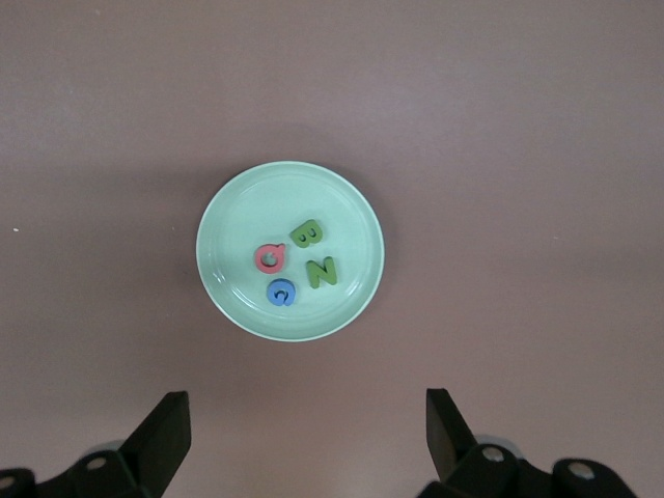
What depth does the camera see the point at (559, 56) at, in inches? Estimated at 15.7 in.
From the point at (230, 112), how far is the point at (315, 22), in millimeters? Straight line: 121 mm.
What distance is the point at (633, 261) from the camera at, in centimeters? Roughly 45.7 cm from the viewpoint.
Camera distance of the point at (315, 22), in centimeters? The point at (315, 22) sits about 38.8 cm away.
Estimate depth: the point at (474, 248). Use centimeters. 45.0 cm, roughly.
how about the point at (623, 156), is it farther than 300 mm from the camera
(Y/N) Y.
